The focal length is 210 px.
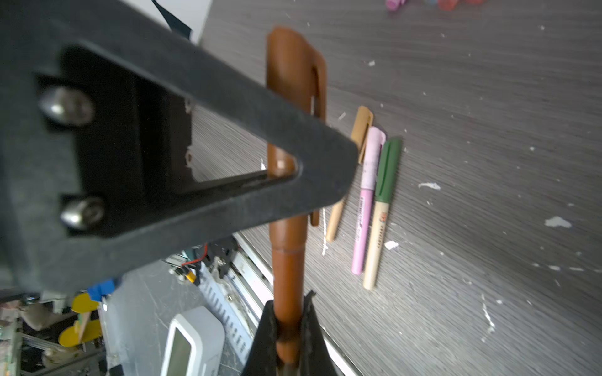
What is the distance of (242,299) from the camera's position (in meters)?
0.304

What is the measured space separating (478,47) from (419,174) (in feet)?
0.347

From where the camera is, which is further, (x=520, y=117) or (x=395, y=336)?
(x=395, y=336)

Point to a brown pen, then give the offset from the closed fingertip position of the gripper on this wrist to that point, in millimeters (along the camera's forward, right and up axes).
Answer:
[289,270], offset (-24, 1, 25)

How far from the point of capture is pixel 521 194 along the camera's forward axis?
0.152m

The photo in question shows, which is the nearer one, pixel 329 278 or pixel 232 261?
pixel 329 278

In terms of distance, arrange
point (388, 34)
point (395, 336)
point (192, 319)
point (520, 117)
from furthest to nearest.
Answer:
1. point (192, 319)
2. point (388, 34)
3. point (395, 336)
4. point (520, 117)

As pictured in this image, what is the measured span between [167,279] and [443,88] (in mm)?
522

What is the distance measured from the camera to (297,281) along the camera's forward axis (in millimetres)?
72

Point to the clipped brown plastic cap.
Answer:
[293, 71]

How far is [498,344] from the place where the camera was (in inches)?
5.99

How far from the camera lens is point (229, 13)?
0.393m

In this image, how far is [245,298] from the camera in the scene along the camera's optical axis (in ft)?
0.988

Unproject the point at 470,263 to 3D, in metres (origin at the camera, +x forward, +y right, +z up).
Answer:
(0.165, 0.143, -0.055)

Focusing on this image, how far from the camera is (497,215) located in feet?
0.520

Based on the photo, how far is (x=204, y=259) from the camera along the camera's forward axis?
35.2cm

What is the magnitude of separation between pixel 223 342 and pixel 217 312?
0.128 feet

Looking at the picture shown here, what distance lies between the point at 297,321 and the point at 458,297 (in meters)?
0.163

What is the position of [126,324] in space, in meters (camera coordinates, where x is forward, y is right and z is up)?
(0.537, -0.414, -0.324)
